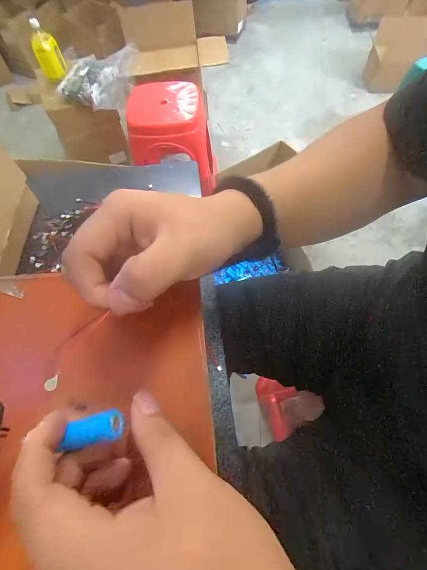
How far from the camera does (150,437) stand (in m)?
0.14

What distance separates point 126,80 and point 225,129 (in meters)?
0.53

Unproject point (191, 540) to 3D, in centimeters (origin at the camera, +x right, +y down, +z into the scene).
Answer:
(-0.8, 9.7, 10.7)

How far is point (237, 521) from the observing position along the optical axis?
12.4 centimetres

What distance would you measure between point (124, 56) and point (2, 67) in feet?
4.01

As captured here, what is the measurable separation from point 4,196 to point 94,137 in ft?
1.92

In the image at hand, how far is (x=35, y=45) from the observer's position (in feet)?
3.43

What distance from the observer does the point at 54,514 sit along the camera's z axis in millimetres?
105

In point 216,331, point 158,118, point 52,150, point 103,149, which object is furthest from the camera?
point 52,150

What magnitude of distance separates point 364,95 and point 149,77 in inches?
51.90

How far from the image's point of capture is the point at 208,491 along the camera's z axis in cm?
12.7

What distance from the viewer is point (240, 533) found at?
0.12 metres

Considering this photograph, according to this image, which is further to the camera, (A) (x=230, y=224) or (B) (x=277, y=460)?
(B) (x=277, y=460)

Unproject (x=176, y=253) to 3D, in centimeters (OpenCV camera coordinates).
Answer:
(-2.0, -1.7, 15.1)

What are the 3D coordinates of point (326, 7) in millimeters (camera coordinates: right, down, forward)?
(748, -1830, 1860)

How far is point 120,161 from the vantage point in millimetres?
1327

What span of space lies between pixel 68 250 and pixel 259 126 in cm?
166.5

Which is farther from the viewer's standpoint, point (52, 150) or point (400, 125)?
point (52, 150)

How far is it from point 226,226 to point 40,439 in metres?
0.15

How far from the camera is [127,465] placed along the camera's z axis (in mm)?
162

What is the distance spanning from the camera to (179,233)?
160 millimetres

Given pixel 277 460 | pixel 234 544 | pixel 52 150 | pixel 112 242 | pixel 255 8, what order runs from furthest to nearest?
pixel 255 8 → pixel 52 150 → pixel 277 460 → pixel 112 242 → pixel 234 544

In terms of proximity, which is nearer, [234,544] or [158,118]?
[234,544]
